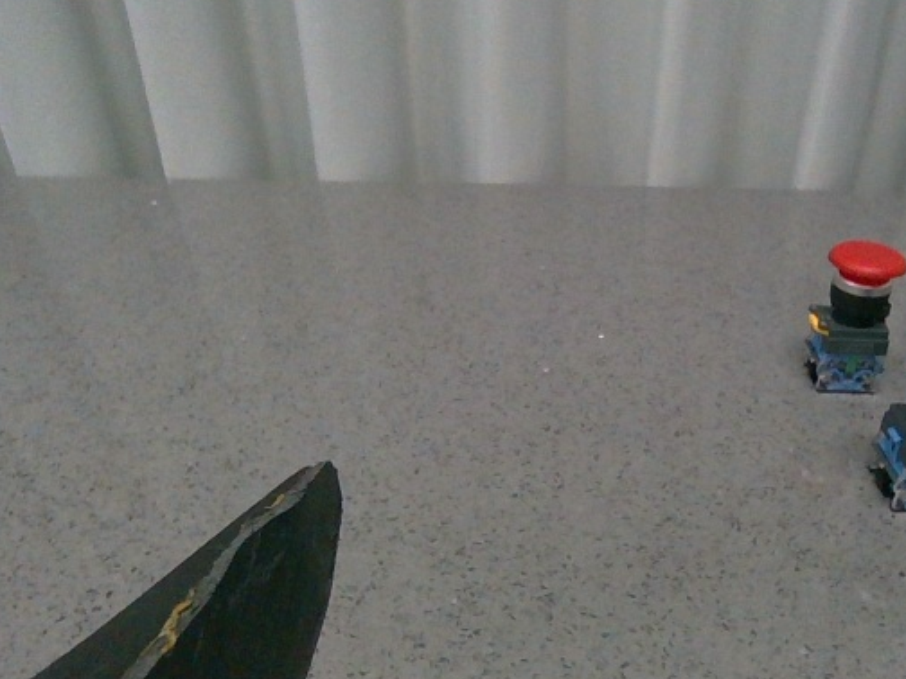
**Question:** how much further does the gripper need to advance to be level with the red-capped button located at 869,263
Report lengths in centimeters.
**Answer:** 24.7 centimeters ahead.

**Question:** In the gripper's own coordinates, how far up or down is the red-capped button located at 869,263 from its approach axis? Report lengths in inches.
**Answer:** The gripper's vertical error to the red-capped button located at 869,263, expressed in its own frame, is 3.2 inches down.

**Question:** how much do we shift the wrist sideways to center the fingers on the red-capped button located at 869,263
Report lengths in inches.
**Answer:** For the red-capped button located at 869,263: 5.8 inches right.

